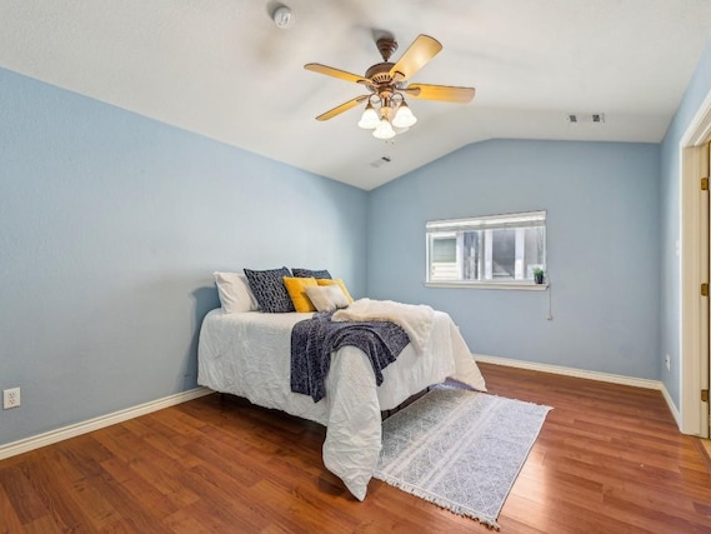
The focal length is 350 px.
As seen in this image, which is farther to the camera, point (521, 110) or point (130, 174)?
point (521, 110)

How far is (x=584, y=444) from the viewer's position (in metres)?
2.21

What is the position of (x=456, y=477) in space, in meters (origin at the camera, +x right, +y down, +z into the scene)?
(0.54, 1.13, 1.86)

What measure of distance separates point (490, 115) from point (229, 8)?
2568 mm

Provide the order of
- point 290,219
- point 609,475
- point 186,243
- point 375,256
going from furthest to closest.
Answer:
point 375,256
point 290,219
point 186,243
point 609,475

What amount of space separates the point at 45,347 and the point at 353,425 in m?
2.09

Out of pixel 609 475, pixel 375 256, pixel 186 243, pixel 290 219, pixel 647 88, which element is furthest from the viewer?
pixel 375 256

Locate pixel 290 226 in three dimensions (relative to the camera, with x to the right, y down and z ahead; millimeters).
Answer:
(-774, -476, 4144)

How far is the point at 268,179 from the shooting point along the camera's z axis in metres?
3.86

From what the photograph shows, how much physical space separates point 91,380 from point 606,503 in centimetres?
322

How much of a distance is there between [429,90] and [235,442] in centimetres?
264

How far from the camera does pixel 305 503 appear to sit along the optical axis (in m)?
1.68

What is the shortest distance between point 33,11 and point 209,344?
235 centimetres

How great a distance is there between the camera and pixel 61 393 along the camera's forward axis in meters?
2.35

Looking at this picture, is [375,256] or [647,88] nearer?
[647,88]

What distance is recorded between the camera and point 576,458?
2.05 metres

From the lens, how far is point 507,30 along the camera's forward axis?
6.82 ft

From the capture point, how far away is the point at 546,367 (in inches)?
151

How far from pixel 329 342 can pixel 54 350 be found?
1864 mm

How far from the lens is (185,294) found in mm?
3086

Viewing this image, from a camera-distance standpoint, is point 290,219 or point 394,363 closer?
point 394,363

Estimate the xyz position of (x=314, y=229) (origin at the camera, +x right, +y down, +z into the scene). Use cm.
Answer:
(-53, -48, 448)

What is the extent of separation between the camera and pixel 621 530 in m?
1.47
